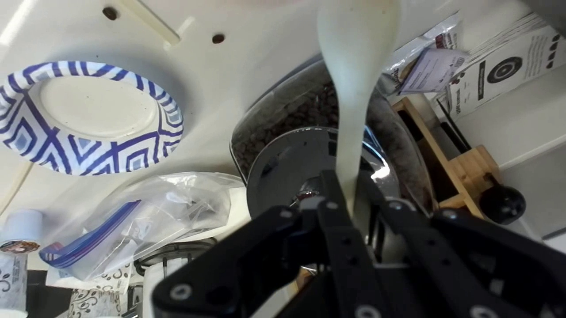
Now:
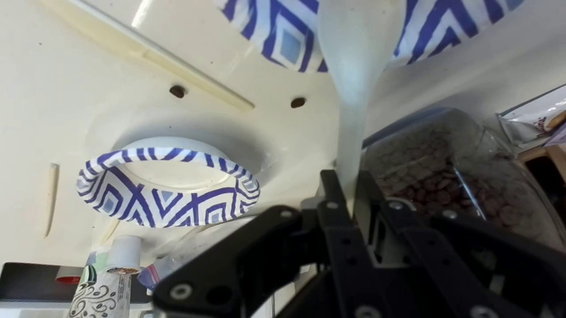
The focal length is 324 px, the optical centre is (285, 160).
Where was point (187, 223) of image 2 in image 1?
[107, 171]
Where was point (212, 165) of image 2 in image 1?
[142, 87]
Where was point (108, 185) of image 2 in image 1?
[23, 119]
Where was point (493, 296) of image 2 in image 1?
on the gripper
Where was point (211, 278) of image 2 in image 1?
on the gripper
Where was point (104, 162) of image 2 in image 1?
[31, 74]
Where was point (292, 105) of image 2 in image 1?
[214, 40]
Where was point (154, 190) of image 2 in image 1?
[70, 136]
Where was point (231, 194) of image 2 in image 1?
[153, 138]
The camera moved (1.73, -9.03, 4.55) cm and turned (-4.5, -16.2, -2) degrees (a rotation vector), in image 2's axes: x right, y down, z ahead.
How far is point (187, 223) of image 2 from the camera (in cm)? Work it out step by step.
Same point in image 1: (107, 171)
Lens distortion: small
With the camera's turn undone = (107, 171) rotated by (4.5, 16.2, 2) degrees = (213, 141)
Parallax in y = 141 - 223 = -82 px
Pixels from centre = 141 - 160 = -19 px
Depth = (focal length * move down - pixels from centre * move ahead) / parallax = (324 * (-9.03) - (-19) * 4.55) / (-82) = (-2925.72 - (-86.45)) / (-82) = -2839.27 / (-82) = 34.6 cm
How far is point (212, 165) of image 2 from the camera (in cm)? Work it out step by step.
Same point in image 1: (142, 87)
Lens distortion: small
With the camera's turn undone = (142, 87) rotated by (4.5, 16.2, 2) degrees = (243, 63)
Parallax in y = 63 - 165 = -102 px
Pixels from centre = 63 - 160 = -97 px
Depth = (focal length * move down - pixels from centre * move ahead) / parallax = (324 * (-9.03) - (-97) * 4.55) / (-102) = (-2925.72 - (-441.35)) / (-102) = -2484.37 / (-102) = 24.4 cm
